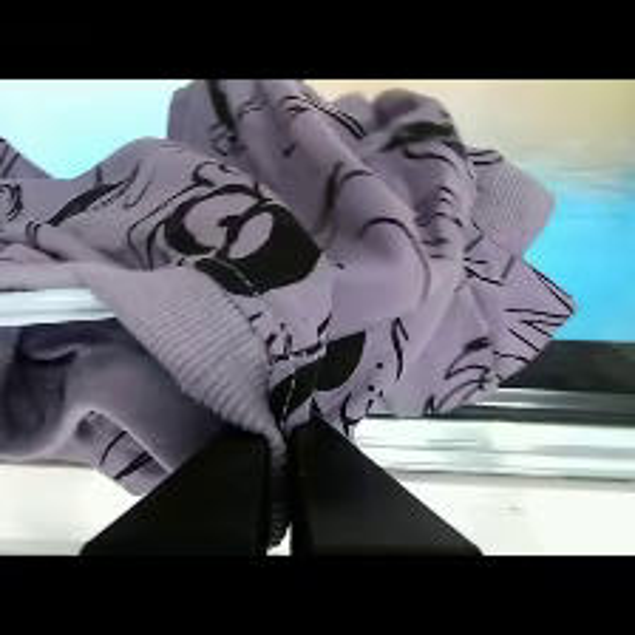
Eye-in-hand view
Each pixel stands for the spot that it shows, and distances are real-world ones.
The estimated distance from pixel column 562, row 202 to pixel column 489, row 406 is 145 mm.
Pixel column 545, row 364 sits 450 mm from the camera.
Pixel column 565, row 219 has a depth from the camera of 419 mm.
